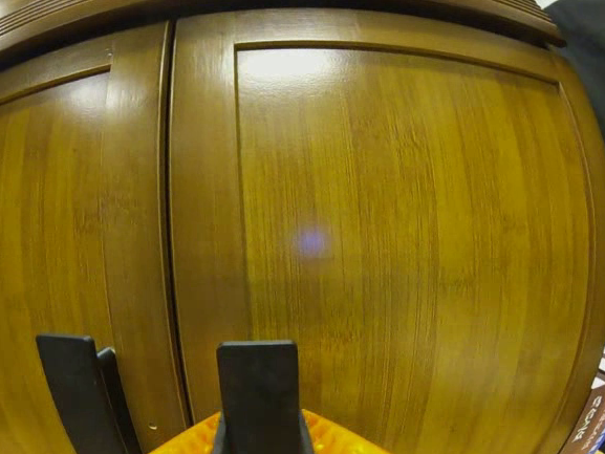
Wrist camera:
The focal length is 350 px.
Tell me the distance from the camera to the shoe cabinet seen at (414, 218). I need it in inches.
Approximately 6.6 inches.
How much farther into the scene does the spot at (132, 386) lie than the spot at (69, 350) in inches?
Estimated 1.4 inches.
Judge whether the spot at (55, 126) lies more than 10 inches away from the camera.
no
For this image, determine the depth of the spot at (370, 357). I need it in inches.
About 6.5 inches from the camera.
the spot at (29, 425) further than 13 inches from cam
no
Tell me the distance from the camera to the spot at (182, 146). I need it in inches.
The camera is 6.3 inches from the spot at (182, 146).
Let me know the depth of the spot at (207, 116). I need it in inches.
The depth is 6.3 inches.
Taking depth into account, what's the distance between the shoe cabinet seen at (414, 218) and the spot at (207, 116) in inches?
4.8 inches or so.
